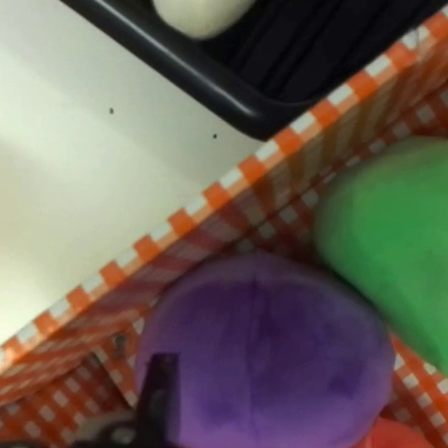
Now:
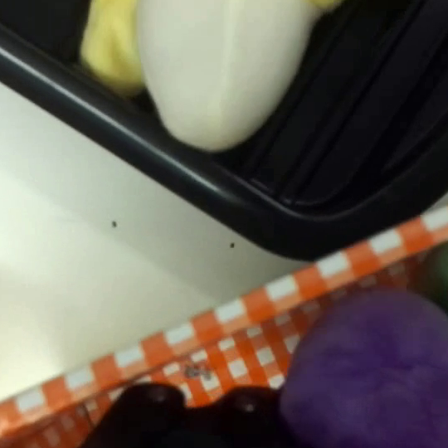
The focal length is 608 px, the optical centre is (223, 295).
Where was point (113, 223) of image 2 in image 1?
[110, 110]
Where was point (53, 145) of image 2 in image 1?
[62, 36]
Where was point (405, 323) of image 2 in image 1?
moved
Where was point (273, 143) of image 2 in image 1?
[255, 46]
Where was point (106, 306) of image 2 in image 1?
[100, 185]
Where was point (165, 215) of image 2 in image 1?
[157, 106]
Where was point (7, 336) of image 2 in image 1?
[12, 206]
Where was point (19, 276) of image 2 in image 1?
[25, 153]
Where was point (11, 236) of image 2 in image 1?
[20, 116]
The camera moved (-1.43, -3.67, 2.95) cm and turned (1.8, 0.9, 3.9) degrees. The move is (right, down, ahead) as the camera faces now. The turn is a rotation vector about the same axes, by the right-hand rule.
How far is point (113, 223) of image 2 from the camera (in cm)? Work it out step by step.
In image 1: (110, 110)
Lens distortion: small
Without the rotation = (110, 110) rotated by (-1.8, -0.9, -3.9) degrees = (90, 138)
Parallax in y = 138 - 223 = -85 px
Pixels from centre = 138 - 295 = -157 px
Depth = (focal length * move down - pixels from centre * move ahead) / parallax = (608 * (-3.67) - (-157) * 2.95) / (-85) = (-2231.36 - (-463.15)) / (-85) = -1768.21 / (-85) = 20.8 cm
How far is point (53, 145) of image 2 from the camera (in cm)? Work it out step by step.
In image 1: (62, 36)
Lens distortion: small
Without the rotation = (62, 36) rotated by (-1.8, -0.9, -3.9) degrees = (37, 69)
Parallax in y = 69 - 145 = -76 px
Pixels from centre = 69 - 295 = -226 px
Depth = (focal length * move down - pixels from centre * move ahead) / parallax = (608 * (-3.67) - (-226) * 2.95) / (-76) = (-2231.36 - (-666.7)) / (-76) = -1564.66 / (-76) = 20.6 cm
